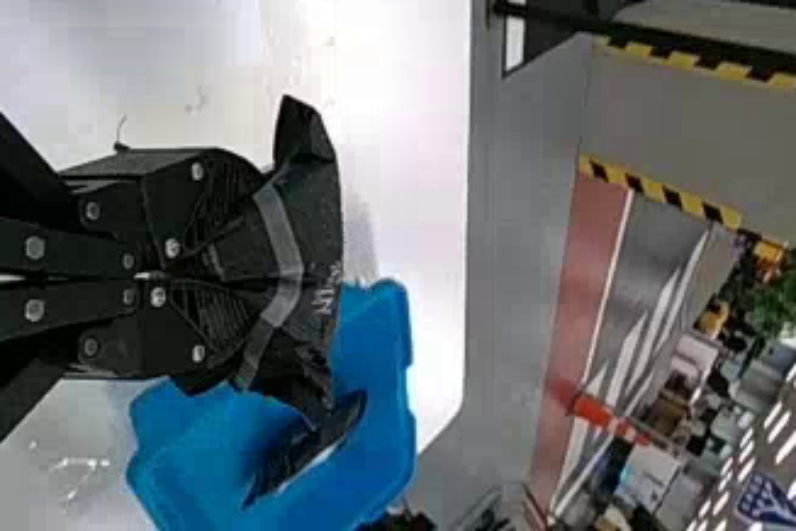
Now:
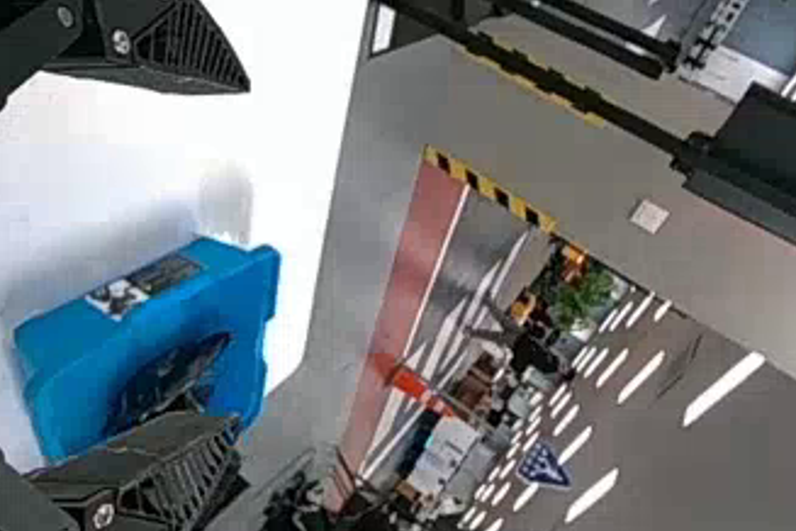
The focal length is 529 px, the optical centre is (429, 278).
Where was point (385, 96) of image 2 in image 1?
[526, 112]
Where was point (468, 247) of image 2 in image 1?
[640, 258]
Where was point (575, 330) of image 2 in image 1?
[785, 337]
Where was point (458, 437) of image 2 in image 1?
[657, 467]
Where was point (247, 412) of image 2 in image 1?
[401, 471]
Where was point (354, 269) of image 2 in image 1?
[517, 296]
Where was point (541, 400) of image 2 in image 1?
[752, 422]
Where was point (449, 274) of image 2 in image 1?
[622, 289]
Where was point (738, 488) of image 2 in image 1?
out of view
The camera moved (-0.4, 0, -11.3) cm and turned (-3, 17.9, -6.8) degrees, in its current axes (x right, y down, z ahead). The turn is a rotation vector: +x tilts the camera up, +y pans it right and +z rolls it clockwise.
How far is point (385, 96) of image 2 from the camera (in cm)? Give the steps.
Match in image 1: (526, 112)
Lens distortion: small
Without the rotation = (526, 112) rotated by (3, -17.9, 6.8) degrees = (381, 86)
Shift in y = 86 − 96 = -10 px
Pixels from centre = 86 − 278 = -192 px
Depth = (focal length × move down − pixels from centre × move ahead) / shift = (529 × 0 − (-192) × (-11.3)) / (-10) = (0 − 2169.6) / (-10) = -2169.6 / (-10) = 217.0 cm
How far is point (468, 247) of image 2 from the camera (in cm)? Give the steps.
Match in image 1: (640, 258)
Lens distortion: small
Without the rotation = (640, 258) rotated by (3, -17.9, 6.8) degrees = (468, 246)
Shift in y = 246 − 247 = -1 px, too small to triangulate
Depth by eye ≈ 489.4 cm
